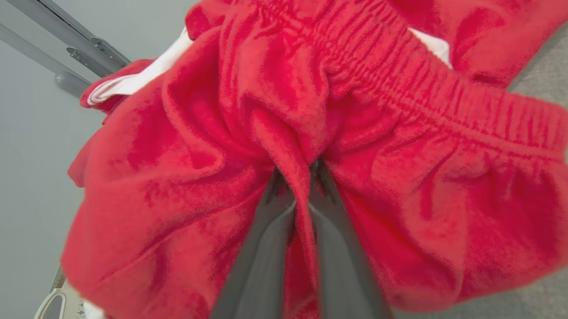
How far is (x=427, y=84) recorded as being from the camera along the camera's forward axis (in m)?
0.08

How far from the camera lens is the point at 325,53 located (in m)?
0.09

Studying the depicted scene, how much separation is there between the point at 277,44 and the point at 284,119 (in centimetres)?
2.5

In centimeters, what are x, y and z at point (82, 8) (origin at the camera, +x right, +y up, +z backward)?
(-43.0, 32.3, -58.0)

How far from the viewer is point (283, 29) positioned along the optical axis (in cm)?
9.2

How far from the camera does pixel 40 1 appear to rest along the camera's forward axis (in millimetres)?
556

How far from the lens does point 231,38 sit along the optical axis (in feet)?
0.31

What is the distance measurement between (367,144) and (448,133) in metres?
0.02

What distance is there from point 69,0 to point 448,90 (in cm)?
76.1

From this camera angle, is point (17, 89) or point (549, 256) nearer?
point (549, 256)

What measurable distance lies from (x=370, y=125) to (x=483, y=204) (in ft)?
0.14

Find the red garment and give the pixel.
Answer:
[200,190]

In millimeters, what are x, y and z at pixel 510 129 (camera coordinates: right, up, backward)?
(67, 9, -79)

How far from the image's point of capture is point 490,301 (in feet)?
0.30

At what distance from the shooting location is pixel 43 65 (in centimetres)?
56.5

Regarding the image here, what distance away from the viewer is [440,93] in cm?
8.4

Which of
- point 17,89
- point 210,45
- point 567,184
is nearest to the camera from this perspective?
point 567,184

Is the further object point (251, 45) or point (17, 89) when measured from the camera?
point (17, 89)
